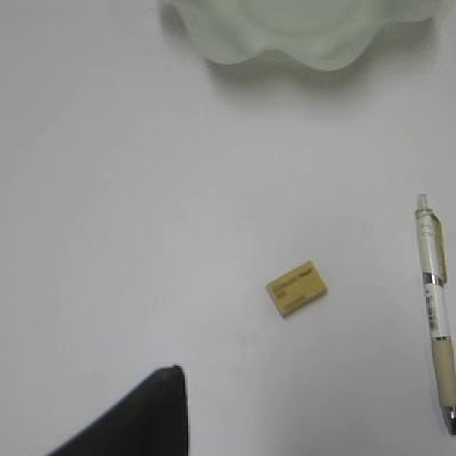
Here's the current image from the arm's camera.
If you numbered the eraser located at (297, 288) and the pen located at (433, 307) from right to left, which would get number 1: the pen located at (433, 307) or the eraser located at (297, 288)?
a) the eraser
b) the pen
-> b)
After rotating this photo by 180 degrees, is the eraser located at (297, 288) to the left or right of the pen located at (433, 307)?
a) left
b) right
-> b)
